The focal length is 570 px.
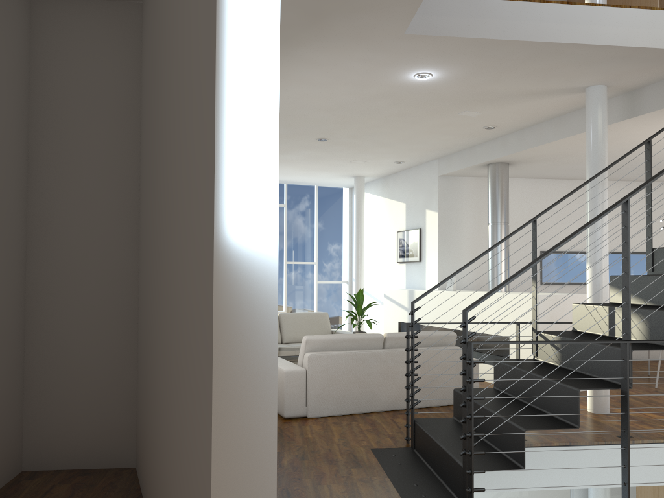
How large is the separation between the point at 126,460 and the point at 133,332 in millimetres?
649

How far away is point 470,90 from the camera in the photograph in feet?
14.3

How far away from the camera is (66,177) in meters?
2.93

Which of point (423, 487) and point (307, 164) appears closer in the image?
point (423, 487)

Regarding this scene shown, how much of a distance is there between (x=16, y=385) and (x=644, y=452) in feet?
11.6

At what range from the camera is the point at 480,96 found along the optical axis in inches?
177

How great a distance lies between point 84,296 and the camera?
293cm

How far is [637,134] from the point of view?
4850 mm

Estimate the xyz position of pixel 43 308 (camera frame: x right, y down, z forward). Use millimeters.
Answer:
(-1455, 224, 2902)

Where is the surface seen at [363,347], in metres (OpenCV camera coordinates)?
(0.23, 0.62, 4.23)

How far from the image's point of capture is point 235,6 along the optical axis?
3.83 ft

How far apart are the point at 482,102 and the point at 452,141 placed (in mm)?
1303

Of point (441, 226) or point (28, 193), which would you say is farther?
point (441, 226)

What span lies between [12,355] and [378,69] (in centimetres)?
282

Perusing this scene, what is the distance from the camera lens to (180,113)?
161cm

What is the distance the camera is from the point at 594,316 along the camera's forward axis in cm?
322

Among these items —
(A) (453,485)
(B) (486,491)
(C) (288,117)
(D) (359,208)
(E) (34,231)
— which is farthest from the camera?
(D) (359,208)

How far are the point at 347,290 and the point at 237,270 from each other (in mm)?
7868

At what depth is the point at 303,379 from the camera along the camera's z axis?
3982mm

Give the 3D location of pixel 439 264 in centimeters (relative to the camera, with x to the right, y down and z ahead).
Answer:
(127, 0, 680)

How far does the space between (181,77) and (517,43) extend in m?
2.59

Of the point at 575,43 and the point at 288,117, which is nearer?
the point at 575,43

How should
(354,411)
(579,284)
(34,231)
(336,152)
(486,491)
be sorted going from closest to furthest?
1. (34,231)
2. (486,491)
3. (354,411)
4. (336,152)
5. (579,284)
